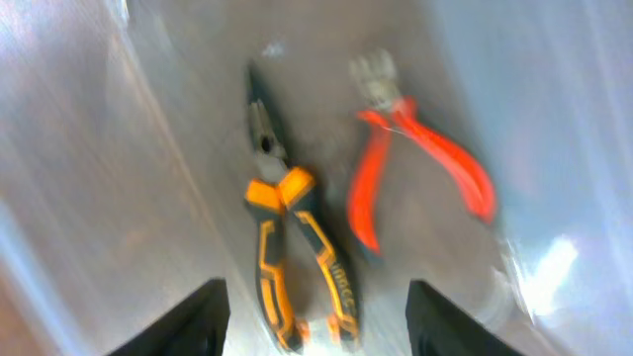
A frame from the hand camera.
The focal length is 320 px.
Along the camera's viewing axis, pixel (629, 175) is 7.0 in out.
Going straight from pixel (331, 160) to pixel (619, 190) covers 6.5 in.
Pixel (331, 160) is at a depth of 7.4 in.
